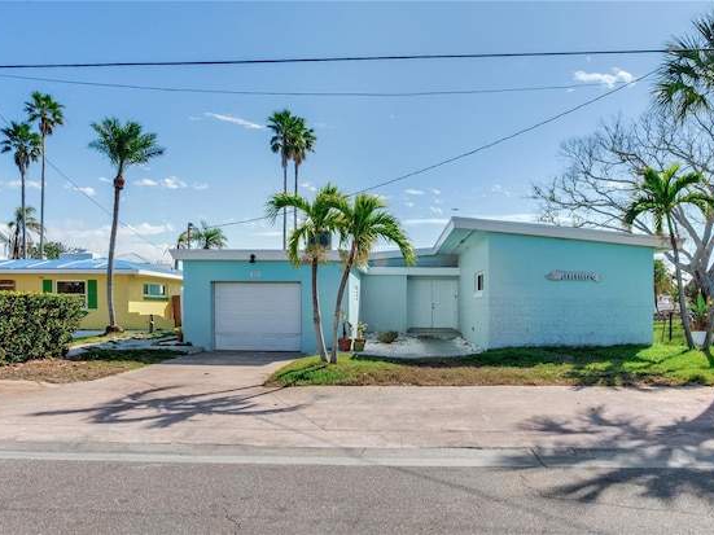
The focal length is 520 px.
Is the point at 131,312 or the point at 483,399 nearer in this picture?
the point at 483,399

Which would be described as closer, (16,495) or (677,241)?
(16,495)

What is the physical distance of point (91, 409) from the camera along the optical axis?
304 inches

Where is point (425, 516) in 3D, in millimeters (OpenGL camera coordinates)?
(534, -1927, -3979)

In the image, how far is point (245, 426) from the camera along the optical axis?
6.72 metres

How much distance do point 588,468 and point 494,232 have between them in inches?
358

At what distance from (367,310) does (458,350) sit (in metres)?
6.41

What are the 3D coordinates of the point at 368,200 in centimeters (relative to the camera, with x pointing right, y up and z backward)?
(24, 132, -1012)

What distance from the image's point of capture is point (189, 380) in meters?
10.2

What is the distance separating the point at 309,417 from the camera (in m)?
7.12

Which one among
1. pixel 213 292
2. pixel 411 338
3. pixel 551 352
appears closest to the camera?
pixel 551 352

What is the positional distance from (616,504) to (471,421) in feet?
8.98

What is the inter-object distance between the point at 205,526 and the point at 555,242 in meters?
11.9

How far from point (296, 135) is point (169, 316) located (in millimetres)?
16279

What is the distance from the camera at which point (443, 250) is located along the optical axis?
779 inches

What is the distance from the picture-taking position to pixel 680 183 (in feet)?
40.1

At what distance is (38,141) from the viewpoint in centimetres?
3530

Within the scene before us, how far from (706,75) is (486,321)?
7675 mm

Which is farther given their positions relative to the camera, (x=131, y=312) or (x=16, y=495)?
(x=131, y=312)

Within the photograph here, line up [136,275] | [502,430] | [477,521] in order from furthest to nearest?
1. [136,275]
2. [502,430]
3. [477,521]

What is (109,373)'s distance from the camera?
10936 millimetres

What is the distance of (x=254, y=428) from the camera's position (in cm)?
666

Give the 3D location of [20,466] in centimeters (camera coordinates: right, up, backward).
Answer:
(-337, -200, -533)
